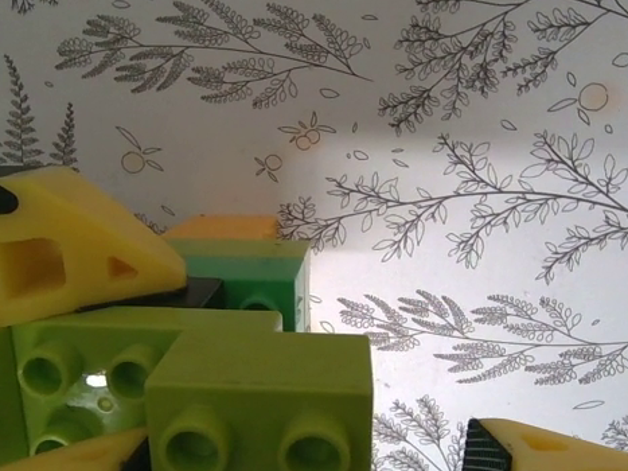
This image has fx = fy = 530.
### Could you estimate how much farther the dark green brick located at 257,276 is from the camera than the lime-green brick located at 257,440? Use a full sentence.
How much farther the dark green brick located at 257,276 is than the lime-green brick located at 257,440 from the camera: 4.4 centimetres.

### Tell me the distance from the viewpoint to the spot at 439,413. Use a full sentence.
The spot at 439,413 appears at a camera distance of 20.3 centimetres.

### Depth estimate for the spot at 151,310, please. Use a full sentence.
In this image, the depth of the spot at 151,310 is roughly 9.7 centimetres.

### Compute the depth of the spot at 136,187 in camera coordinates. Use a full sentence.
The range from the camera to the spot at 136,187 is 19.4 centimetres.

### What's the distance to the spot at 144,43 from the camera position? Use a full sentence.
In camera coordinates, the spot at 144,43 has a depth of 18.3 centimetres.

